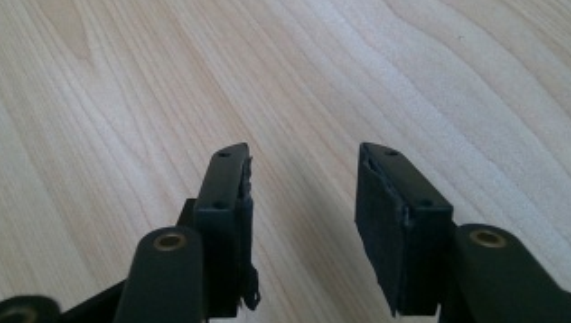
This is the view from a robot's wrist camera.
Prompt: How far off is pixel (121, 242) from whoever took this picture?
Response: 13.8 cm.

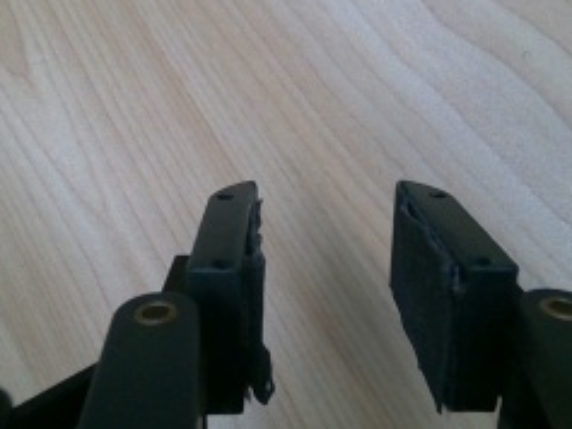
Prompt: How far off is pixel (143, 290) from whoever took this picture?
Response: 13.8 cm.

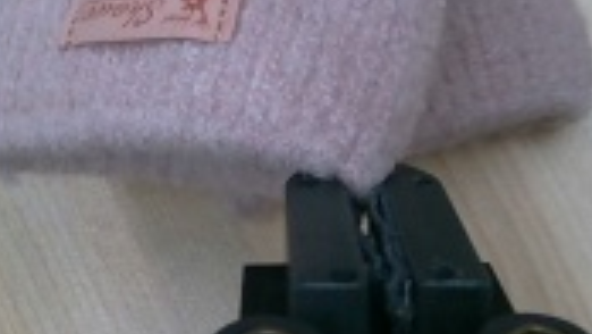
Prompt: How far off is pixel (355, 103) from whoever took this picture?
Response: 9.7 cm.

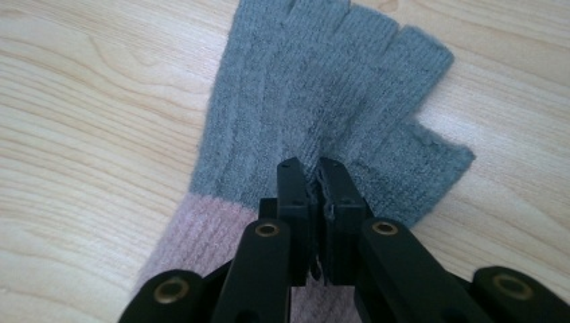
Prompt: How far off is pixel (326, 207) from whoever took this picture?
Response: 8.0 cm.

